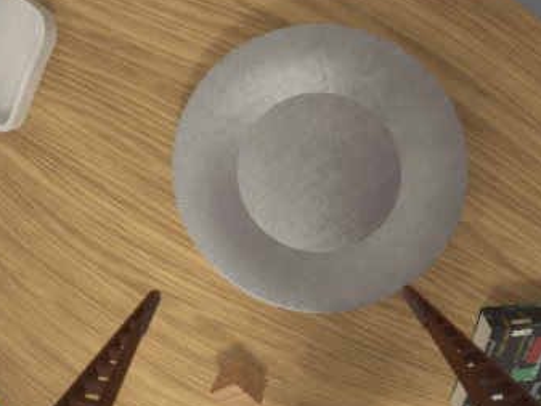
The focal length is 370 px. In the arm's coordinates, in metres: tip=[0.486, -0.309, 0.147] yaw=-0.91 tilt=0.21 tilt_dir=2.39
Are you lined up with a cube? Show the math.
Cube: at (238, 387)
Spot straight below the gripper: (307, 202)
Error right in the image ≈ -0.050 m
Error up in the image ≈ -0.172 m
Image right, in the arm's axes = (cos(yaw), sin(yaw)) = (cos(-0.91), sin(-0.91)) = (0.614, -0.790)
Image up, in the arm's axes = (-sin(yaw), cos(yaw)) = (0.790, 0.614)
Move = error right · image right + error up · image up = -0.050 · (0.614, -0.790) + (-0.172) · (0.790, 0.614) = (-0.167, -0.066) m
New position = tip + move = (0.486, -0.309) + (-0.167, -0.066) = (0.319, -0.375) m
Length of the move = √((-0.167)² + (-0.066)²) = 0.180 m
Lined up (within 0.02 m)? 0.180 ≥ 0.02, so no
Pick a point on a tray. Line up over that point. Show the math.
Tray: at (7, 55)
Spot straight below the gripper: (307, 202)
Error right in the image ≈ -0.295 m
Error up in the image ≈ 0.127 m
Image right, in the arm's axes = (cos(yaw), sin(yaw)) = (cos(-0.91), sin(-0.91)) = (0.614, -0.790)
Image up, in the arm's axes = (-sin(yaw), cos(yaw)) = (0.790, 0.614)
Move = error right · image right + error up · image up = -0.295 · (0.614, -0.790) + 0.127 · (0.790, 0.614) = (-0.081, 0.311) m
New position = tip + move = (0.486, -0.309) + (-0.081, 0.311) = (0.405, 0.002) m
Length of the move = √((-0.081)² + 0.311²) = 0.321 m
Lined up before moving (within 0.02 m)? 0.321 ≥ 0.02, so no
